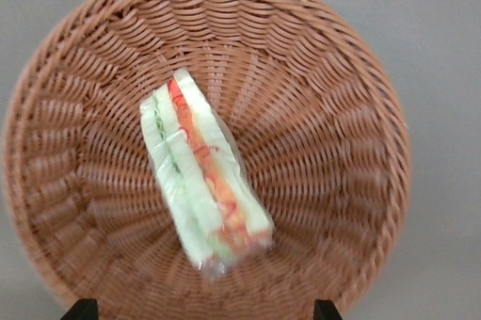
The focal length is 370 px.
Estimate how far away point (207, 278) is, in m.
0.33
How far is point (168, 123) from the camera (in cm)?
23.7
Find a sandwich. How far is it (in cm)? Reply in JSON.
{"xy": [204, 180], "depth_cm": 21.3}
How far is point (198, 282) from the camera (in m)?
0.33
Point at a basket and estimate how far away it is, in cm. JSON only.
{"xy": [337, 145], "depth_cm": 29.1}
